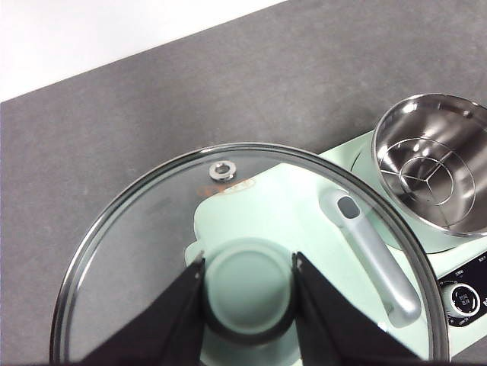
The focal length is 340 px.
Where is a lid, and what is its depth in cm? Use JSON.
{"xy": [148, 242], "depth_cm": 39.3}
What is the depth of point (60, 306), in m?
0.142
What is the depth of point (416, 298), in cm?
30.9
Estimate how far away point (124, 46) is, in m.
0.553
